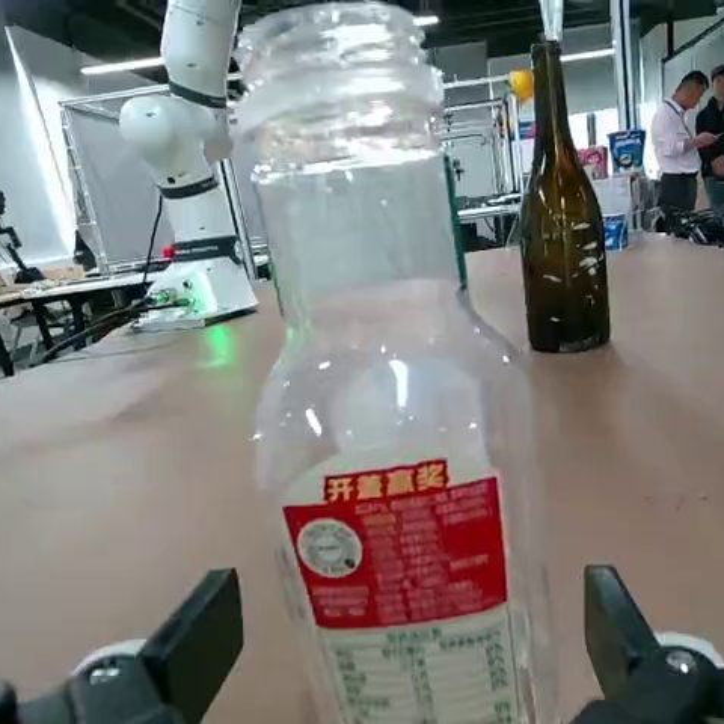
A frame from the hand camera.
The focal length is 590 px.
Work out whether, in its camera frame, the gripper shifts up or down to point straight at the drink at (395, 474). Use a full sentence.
Seen from the hand camera, aiming at the drink at (395, 474) calls for a shift up.
